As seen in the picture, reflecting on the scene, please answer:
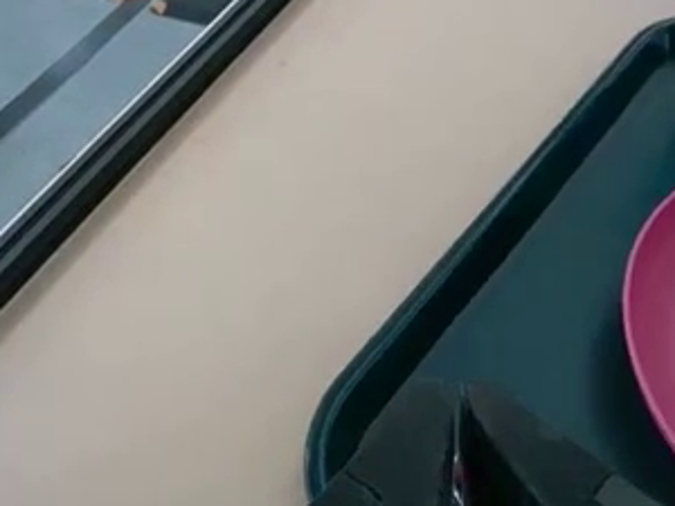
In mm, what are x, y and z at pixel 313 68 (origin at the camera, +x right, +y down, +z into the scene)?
(-16, -129, 523)

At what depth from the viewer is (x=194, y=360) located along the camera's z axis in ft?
1.261

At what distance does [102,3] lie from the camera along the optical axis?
2.443 meters

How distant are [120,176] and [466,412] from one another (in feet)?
1.368

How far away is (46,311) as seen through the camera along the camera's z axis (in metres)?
0.413

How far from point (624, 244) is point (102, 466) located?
11.72 inches

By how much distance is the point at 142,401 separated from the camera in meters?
0.373

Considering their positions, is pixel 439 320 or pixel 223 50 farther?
pixel 223 50

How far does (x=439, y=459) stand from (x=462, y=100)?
43.9cm

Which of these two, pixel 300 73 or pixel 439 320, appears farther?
pixel 300 73

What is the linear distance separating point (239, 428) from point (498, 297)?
0.150m

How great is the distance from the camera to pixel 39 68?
2262 millimetres

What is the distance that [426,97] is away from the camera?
1.623 ft

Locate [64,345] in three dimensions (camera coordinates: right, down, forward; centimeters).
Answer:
(-14.5, 5.0, 39.8)

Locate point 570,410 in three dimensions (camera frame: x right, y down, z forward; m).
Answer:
(0.113, 0.076, 0.342)

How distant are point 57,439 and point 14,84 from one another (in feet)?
6.918

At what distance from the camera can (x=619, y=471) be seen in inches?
12.61

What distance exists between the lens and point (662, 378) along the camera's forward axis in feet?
1.096

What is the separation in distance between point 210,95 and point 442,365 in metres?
0.263

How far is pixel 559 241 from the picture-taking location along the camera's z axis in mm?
405
